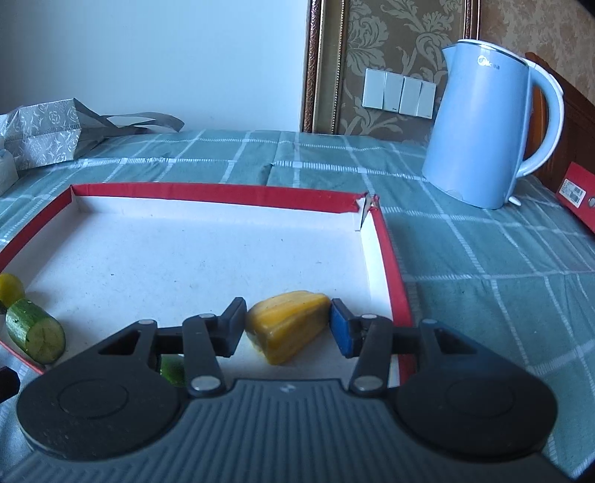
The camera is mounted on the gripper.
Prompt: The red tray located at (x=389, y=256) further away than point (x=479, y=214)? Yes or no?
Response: no

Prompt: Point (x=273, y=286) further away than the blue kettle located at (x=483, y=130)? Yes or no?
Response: no

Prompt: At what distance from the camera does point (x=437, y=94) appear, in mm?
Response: 513 mm

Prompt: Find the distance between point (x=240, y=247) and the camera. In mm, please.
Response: 215 mm

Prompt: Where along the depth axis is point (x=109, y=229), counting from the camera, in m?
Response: 0.225 m

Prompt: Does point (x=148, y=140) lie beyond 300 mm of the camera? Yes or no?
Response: yes

